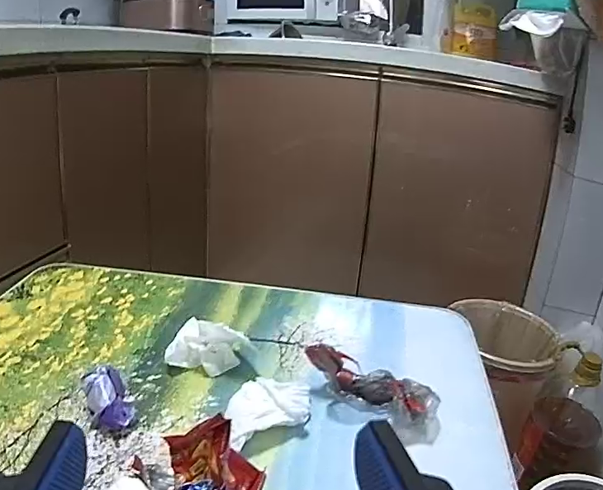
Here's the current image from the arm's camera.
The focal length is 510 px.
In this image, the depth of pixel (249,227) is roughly 140 centimetres.
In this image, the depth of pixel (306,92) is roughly 125 centimetres.
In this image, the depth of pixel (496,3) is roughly 151 centimetres.
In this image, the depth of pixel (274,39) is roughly 122 centimetres.
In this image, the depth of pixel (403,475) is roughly 9 centimetres.
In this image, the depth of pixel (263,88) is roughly 127 centimetres.
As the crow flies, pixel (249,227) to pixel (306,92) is 41 centimetres.
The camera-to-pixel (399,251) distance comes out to 132 centimetres.
